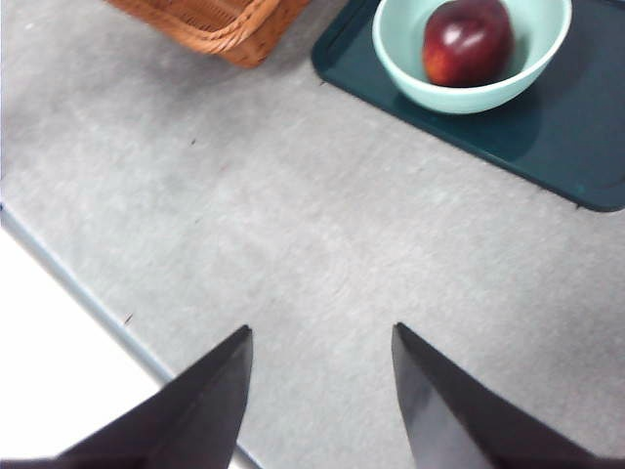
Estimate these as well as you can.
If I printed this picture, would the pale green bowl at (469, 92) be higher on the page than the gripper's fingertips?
Yes.
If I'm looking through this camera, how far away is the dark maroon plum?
28.0 centimetres.
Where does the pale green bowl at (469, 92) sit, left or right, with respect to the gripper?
Right.
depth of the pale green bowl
26.8 centimetres.
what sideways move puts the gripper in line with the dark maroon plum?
Right 9.3 centimetres.
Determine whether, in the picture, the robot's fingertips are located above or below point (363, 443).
Above.
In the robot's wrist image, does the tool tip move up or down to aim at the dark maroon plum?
Up.
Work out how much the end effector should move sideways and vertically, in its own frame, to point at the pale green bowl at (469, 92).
Right 9.0 centimetres and up 5.5 centimetres.
